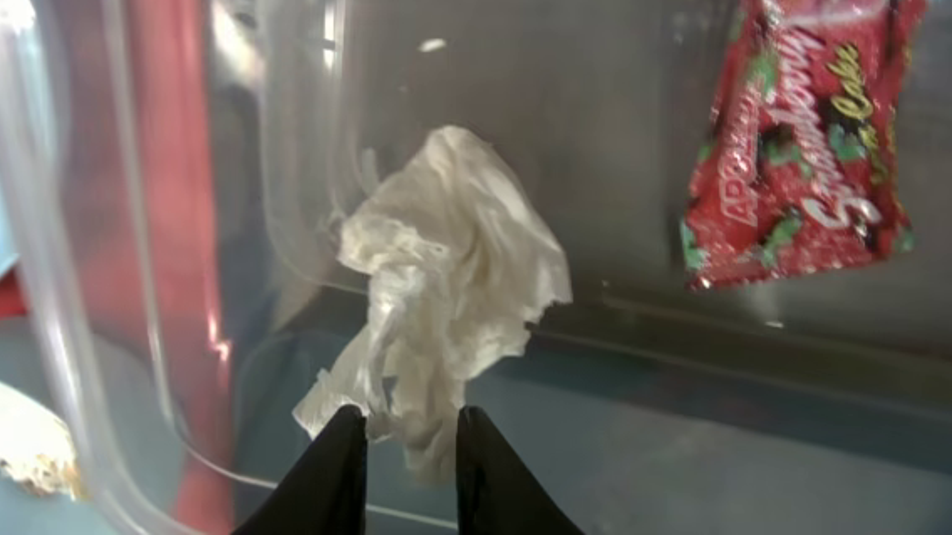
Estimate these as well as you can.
Aim at the small red crinkled snack wrapper @ (796,213) image vertical direction ... up
side offset from the fingertips to the small red crinkled snack wrapper @ (796,213) ... 98 mm to the right
the small red crinkled snack wrapper @ (796,213) along-axis offset from the fingertips ... 56 mm
